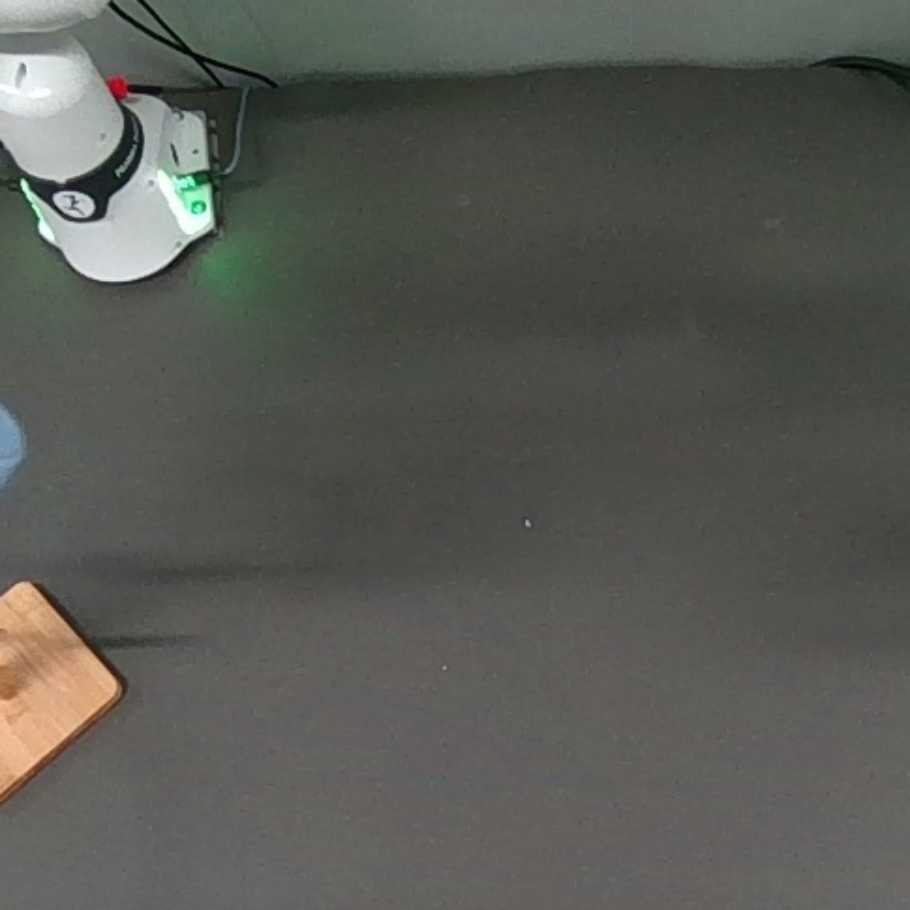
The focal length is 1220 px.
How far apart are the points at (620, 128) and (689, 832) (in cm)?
74.8
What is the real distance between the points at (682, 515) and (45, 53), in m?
0.685
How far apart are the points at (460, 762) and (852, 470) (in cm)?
45.6
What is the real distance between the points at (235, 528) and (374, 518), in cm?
13.2
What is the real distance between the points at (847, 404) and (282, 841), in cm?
66.1
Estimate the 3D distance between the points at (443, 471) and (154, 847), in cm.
42.8
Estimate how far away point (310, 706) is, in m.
1.100
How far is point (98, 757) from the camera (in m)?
1.085
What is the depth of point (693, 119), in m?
1.298
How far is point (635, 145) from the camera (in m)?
1.288
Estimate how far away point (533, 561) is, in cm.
113.5
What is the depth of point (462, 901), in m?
1.032
